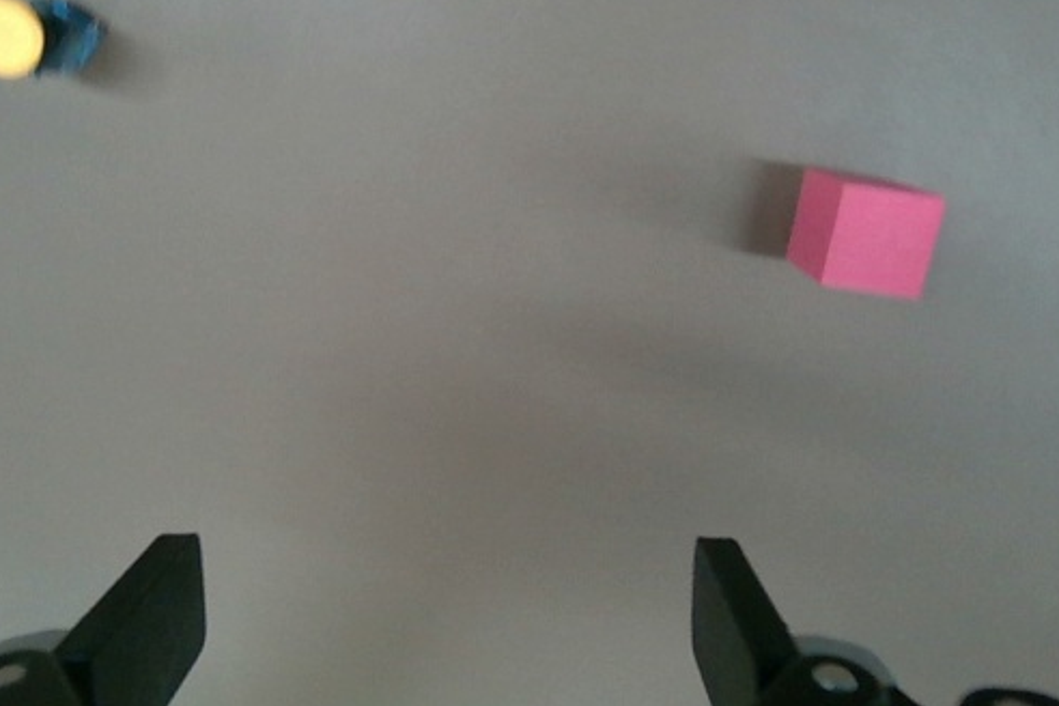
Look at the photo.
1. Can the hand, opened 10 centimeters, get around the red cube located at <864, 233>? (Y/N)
Y
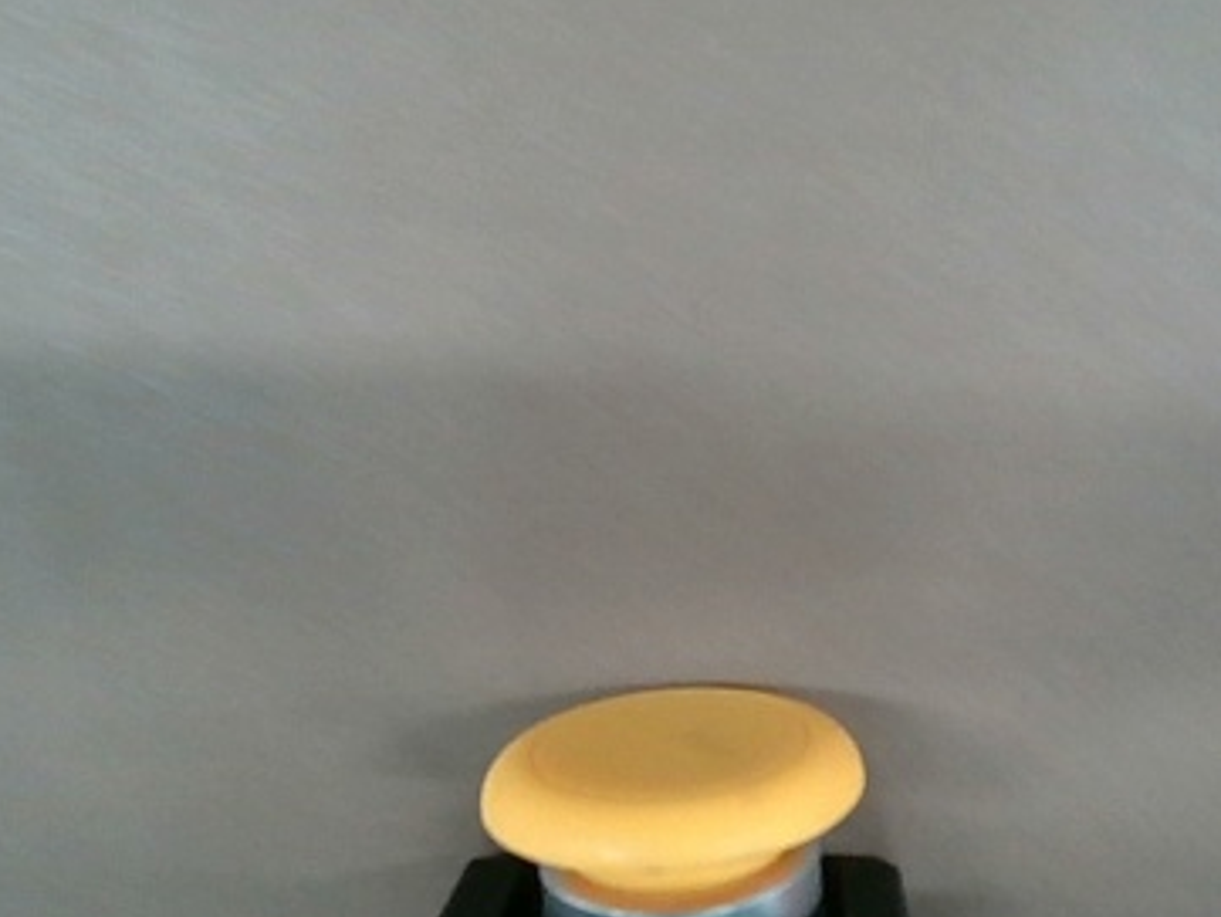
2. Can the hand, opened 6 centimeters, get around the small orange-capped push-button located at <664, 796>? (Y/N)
Y
